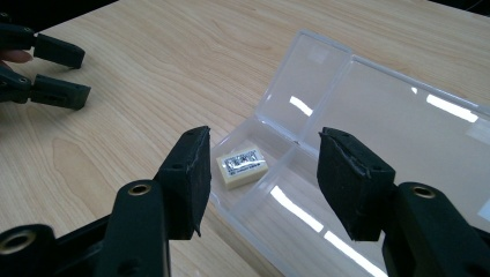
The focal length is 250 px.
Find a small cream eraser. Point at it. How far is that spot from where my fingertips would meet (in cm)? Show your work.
Where the fingertips would meet: at (264, 152), depth ≈ 11.2 cm
Small cream eraser: at (242, 167), depth ≈ 18.7 cm
Forward = object depth - fingertip depth = 18.7 - 11.2 = 7.5 cm
Right of the fingertips ≈ -1.1 cm
Down from the fingertips ≈ 1.6 cm
Distance = sqrt(forward^2 + right^2 + down^2) = sqrt(7.5^2 + (-1.1)^2 + 1.6^2) = 7.7 cm
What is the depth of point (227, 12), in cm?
34.5
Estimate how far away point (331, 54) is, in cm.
17.2
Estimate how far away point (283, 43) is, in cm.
29.6
